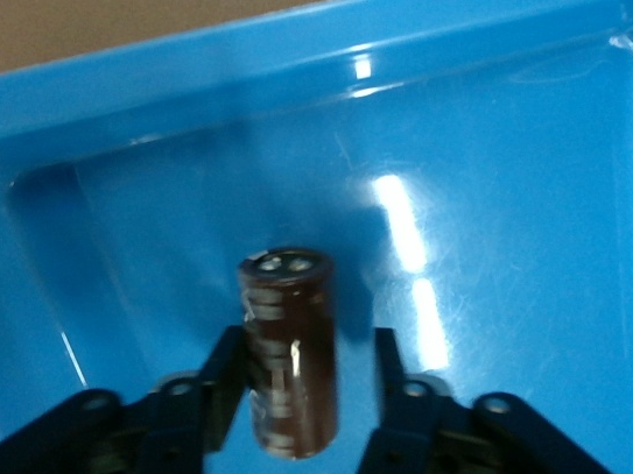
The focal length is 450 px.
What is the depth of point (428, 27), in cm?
11.3
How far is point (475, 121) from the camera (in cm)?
15.2
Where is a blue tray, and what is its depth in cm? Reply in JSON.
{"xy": [482, 135], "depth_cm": 15.3}
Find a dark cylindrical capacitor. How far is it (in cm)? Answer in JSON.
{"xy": [285, 282], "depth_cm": 12.3}
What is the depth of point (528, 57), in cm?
14.8
